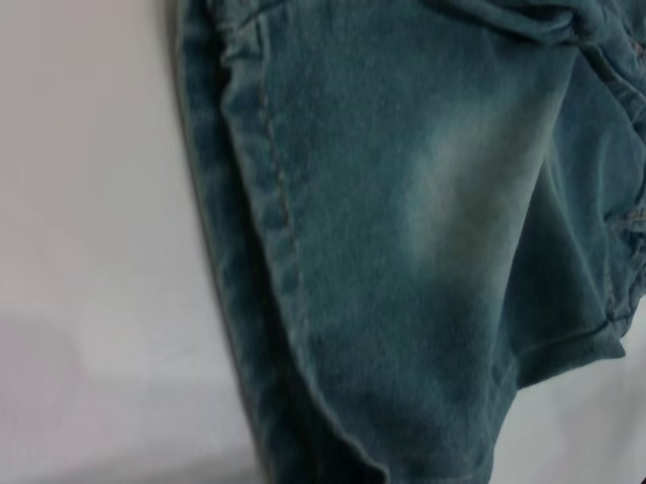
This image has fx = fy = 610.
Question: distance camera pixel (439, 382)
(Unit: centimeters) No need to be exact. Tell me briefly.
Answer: From the viewpoint of this photo, pixel (439, 382) is 23 cm away.

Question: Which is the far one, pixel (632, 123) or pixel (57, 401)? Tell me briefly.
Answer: Looking at pixel (632, 123) and pixel (57, 401), the one further back is pixel (632, 123).

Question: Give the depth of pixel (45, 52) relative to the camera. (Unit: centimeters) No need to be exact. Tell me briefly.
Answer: In this image, the depth of pixel (45, 52) is roughly 13 cm.

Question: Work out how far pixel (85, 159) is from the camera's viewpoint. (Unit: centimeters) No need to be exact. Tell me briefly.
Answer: Pixel (85, 159) appears at a camera distance of 14 cm.

